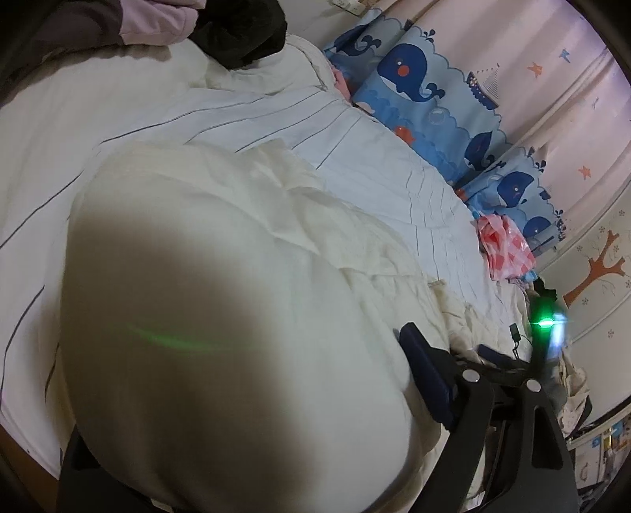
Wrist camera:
**Question:** The spot at pixel (451, 223) vs the spot at pixel (394, 186): is the first one nearer the camera?
**Answer:** no

**Question:** Quick one: the spot at pixel (306, 142) nearer the lens than the spot at pixel (335, 121)?
**Answer:** yes

**Question:** Need depth of the spot at pixel (394, 72) from the camera. Measure in cm.
**Answer:** about 70.7 centimetres

**Question:** Need to know the nearer one: the spot at pixel (309, 146) or the spot at pixel (470, 122).
**Answer:** the spot at pixel (309, 146)

**Question:** Distance of the spot at pixel (394, 72) relative to the spot at pixel (470, 122), in cm?
**Answer:** about 40.1 centimetres

